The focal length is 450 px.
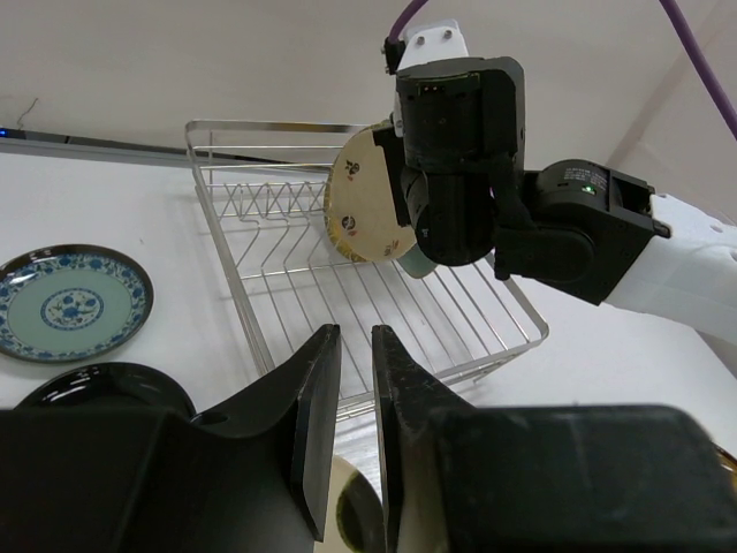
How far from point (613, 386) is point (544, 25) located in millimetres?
548

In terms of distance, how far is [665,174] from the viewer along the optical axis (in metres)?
0.869

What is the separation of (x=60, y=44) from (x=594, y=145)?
912 mm

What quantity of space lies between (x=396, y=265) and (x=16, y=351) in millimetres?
442

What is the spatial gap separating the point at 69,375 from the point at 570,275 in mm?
410

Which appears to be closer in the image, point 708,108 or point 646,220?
point 646,220

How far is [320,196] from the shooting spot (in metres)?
0.705

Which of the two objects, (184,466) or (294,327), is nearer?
(184,466)

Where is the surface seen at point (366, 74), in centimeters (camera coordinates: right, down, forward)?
(-0.8, -30.9, 66.4)

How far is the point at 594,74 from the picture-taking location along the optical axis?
783 millimetres

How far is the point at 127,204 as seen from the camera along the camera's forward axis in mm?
570

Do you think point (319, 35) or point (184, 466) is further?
point (319, 35)

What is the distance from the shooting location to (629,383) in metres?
0.634

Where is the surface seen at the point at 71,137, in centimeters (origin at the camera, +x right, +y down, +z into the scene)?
(-41.1, -19.9, 61.0)

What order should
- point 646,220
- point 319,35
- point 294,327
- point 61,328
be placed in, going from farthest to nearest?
point 319,35, point 294,327, point 61,328, point 646,220

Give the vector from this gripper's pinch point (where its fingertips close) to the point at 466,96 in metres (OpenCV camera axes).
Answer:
(0.057, -0.117, 0.092)

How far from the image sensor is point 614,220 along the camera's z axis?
24.2 centimetres

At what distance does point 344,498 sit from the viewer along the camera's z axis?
40.9 centimetres

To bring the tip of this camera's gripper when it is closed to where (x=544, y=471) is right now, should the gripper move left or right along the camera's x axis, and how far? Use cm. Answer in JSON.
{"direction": "right", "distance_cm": 1.8}

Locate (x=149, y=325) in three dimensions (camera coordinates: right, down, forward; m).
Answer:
(-0.233, 0.044, 0.468)

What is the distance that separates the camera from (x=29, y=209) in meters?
0.517

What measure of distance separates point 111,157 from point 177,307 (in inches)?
10.90

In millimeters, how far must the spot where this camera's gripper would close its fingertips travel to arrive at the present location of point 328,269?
458

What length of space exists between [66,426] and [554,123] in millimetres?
941

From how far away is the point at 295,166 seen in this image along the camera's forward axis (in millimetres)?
730

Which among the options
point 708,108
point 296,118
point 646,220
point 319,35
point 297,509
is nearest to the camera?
point 297,509

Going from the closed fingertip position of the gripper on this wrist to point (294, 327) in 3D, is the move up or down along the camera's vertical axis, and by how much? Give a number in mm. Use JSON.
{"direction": "down", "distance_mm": 36}
